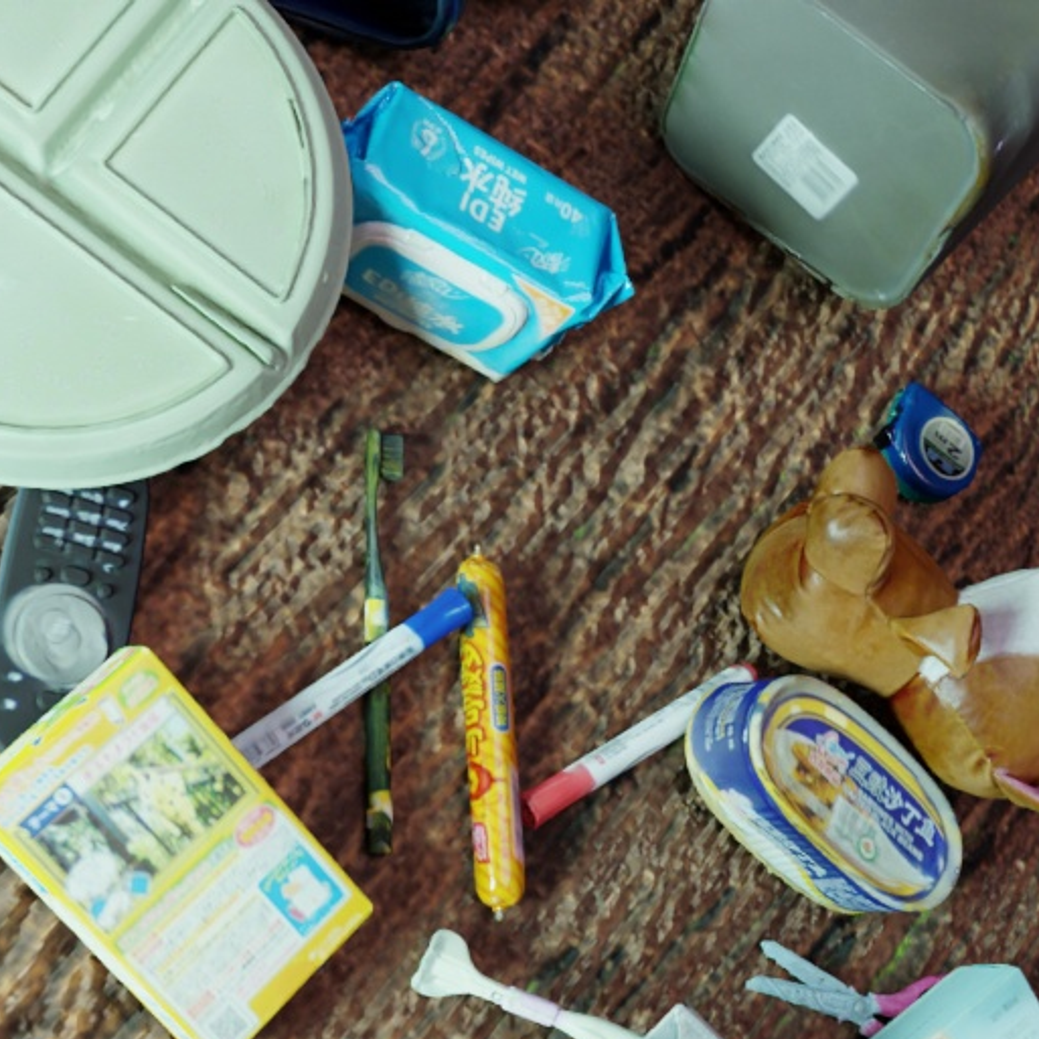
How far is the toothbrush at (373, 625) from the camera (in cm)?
78.8
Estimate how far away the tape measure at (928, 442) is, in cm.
97.3
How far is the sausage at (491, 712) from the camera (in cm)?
80.3
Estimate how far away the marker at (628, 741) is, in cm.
84.8
